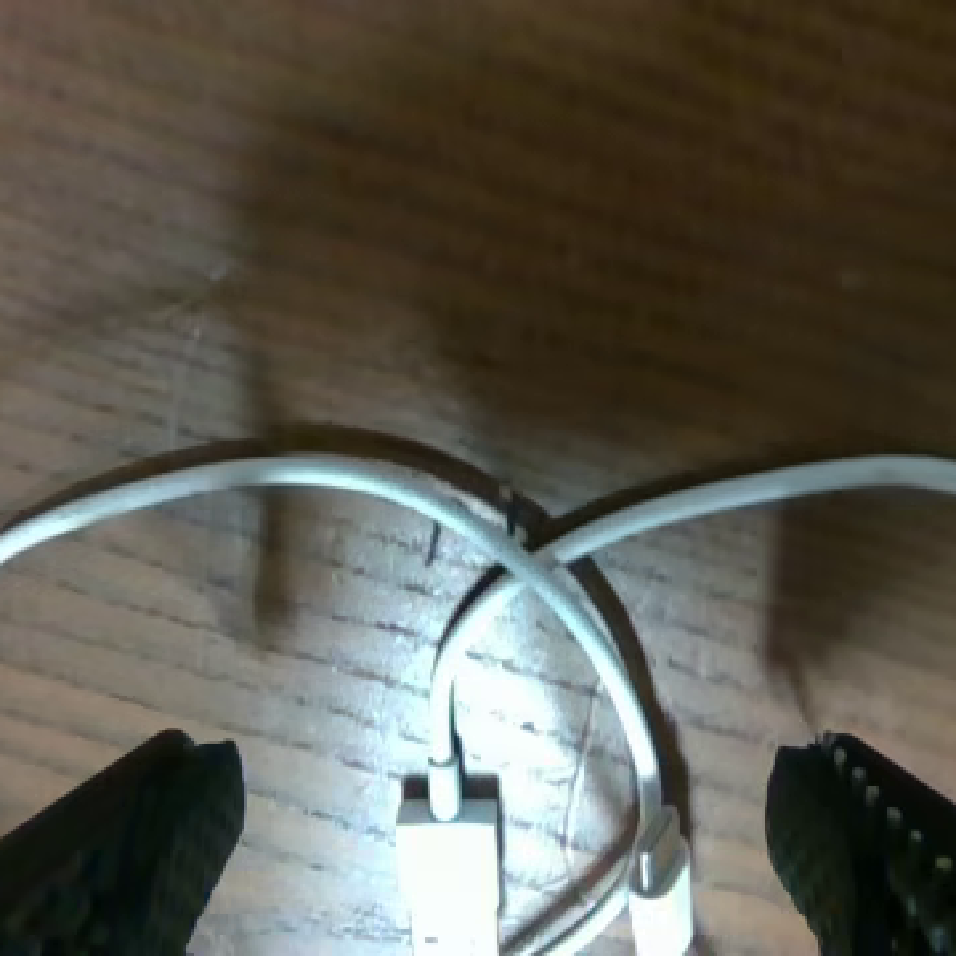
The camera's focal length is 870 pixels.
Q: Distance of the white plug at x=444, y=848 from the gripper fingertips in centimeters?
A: Looks like 2.8 cm.
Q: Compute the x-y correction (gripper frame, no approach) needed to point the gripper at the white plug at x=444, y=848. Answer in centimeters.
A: Move the gripper 0.8 cm to the left and 2.4 cm down.
